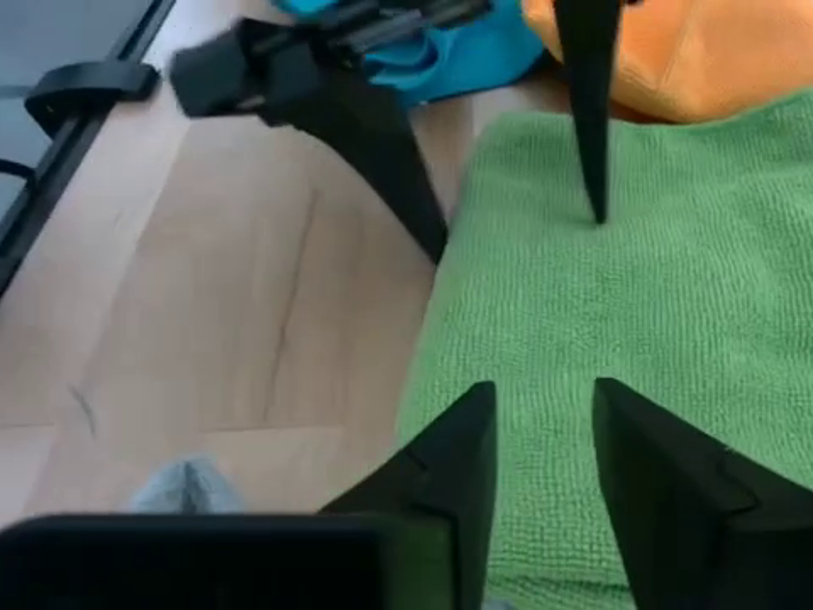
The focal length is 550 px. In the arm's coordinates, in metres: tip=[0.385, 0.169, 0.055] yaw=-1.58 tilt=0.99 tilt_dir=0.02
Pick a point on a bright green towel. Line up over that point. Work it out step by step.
Bright green towel: at (727, 299)
Going straight down, the gripper lands at: (536, 496)
Offset right in the picture ~ 0.068 m
Offset up in the picture ~ 0.065 m
Picture right, in the arm's axes = (cos(yaw), sin(yaw)) = (cos(-1.58), sin(-1.58)) = (-0.009, -1.000)
Picture up, in the arm's axes = (-sin(yaw), cos(yaw)) = (1.000, -0.009)
Move = offset right * picture right + offset up * picture up = 0.068 * (-0.009, -1.000) + 0.065 * (1.000, -0.009) = (0.064, -0.069) m
Target = tip + move = (0.385, 0.169) + (0.064, -0.069) = (0.449, 0.100) m
Distance to move = sqrt(0.064**2 + (-0.069)**2) = 0.094 m
Already lined up (within 0.02 m)? 0.094 >= 0.02, so no
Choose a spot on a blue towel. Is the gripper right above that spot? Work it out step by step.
Blue towel: at (471, 58)
Going straight down, the gripper lands at: (536, 496)
Offset right in the picture ~ -0.022 m
Offset up in the picture ~ 0.221 m
Picture right, in the arm's axes = (cos(yaw), sin(yaw)) = (cos(-1.58), sin(-1.58)) = (-0.009, -1.000)
Picture up, in the arm's axes = (-sin(yaw), cos(yaw)) = (1.000, -0.009)
Move = offset right * picture right + offset up * picture up = -0.022 * (-0.009, -1.000) + 0.221 * (1.000, -0.009) = (0.221, 0.020) m
Target = tip + move = (0.385, 0.169) + (0.221, 0.020) = (0.606, 0.189) m
Distance to move = sqrt(0.221**2 + 0.020**2) = 0.222 m
Lined up (within 0.02 m)? 0.222 >= 0.02, so no
